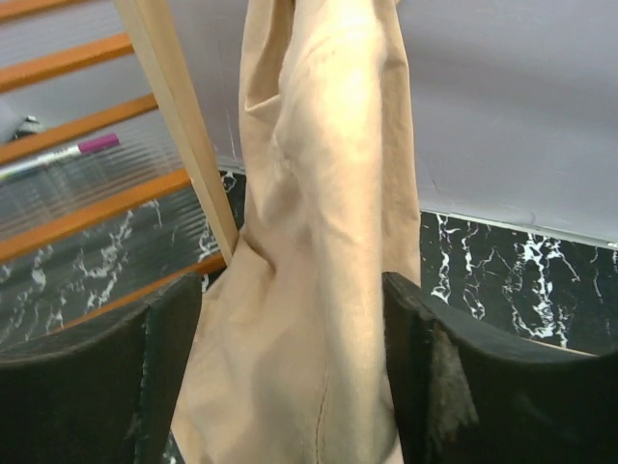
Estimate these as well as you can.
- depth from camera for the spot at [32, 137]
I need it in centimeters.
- 42.5 cm
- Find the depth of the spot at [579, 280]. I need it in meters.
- 0.535 m
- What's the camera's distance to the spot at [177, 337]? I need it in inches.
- 5.1 in
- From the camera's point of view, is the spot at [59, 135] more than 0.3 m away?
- Yes
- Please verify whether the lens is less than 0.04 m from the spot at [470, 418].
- No
